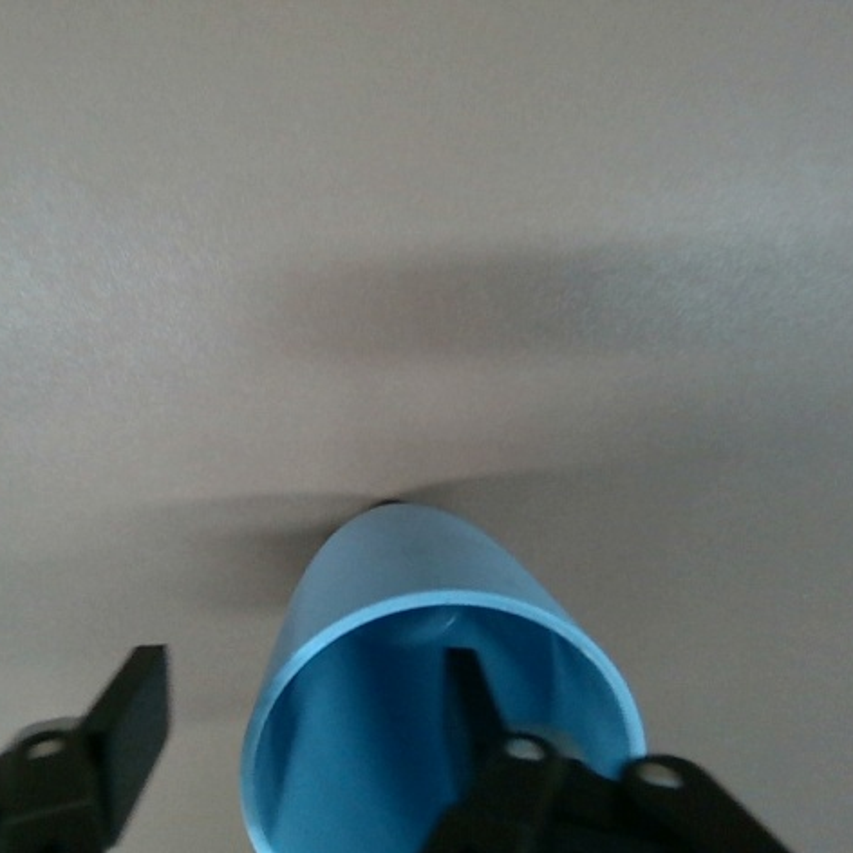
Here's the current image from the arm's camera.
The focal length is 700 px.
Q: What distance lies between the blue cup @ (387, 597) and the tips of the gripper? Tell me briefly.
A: About 5.9 centimeters.
